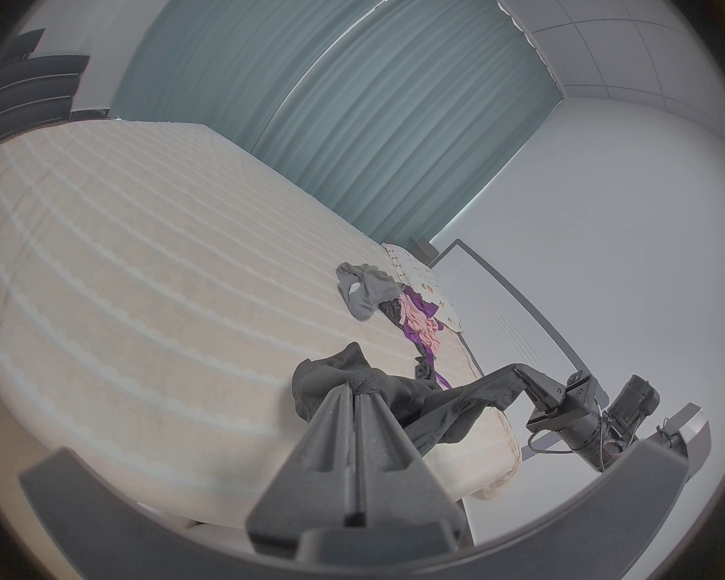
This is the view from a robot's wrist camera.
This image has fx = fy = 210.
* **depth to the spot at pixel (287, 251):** 0.59 m
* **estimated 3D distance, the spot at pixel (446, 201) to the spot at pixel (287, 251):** 1.66 m
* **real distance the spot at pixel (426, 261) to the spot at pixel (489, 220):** 0.63 m
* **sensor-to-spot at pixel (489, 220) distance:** 1.46 m
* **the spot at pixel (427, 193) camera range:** 1.67 m
